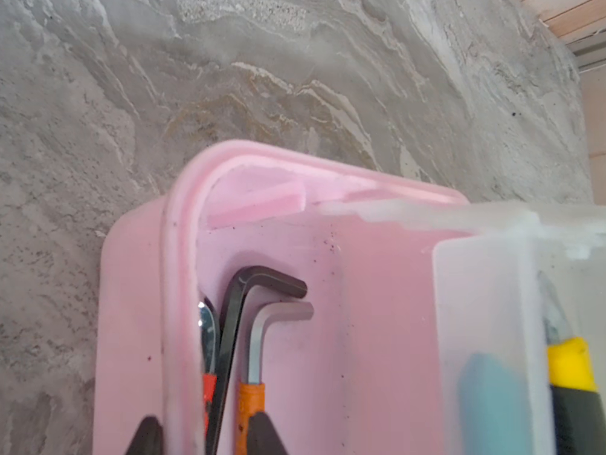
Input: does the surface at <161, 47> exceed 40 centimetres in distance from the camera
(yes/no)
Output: No.
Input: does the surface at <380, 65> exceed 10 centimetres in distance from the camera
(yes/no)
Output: Yes.
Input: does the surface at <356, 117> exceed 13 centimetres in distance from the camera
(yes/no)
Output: Yes.
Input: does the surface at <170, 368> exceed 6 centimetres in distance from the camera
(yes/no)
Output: Yes.
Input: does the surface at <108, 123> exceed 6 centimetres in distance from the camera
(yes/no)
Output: Yes.
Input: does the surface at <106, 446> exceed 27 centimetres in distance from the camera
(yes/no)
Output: No.
